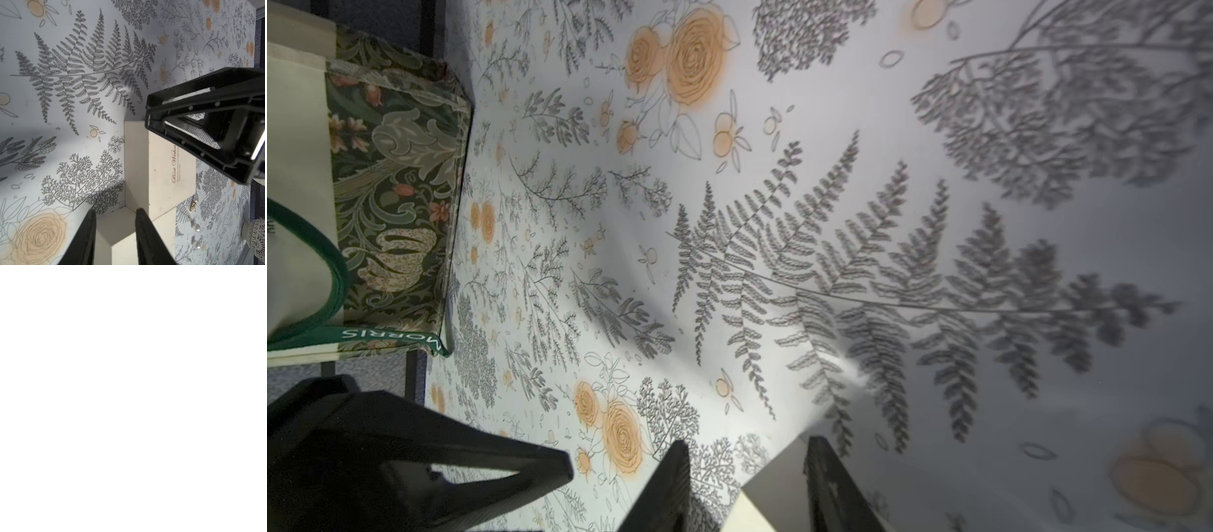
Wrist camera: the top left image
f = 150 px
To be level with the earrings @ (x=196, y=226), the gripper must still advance 0.106 m.
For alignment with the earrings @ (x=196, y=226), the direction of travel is right.
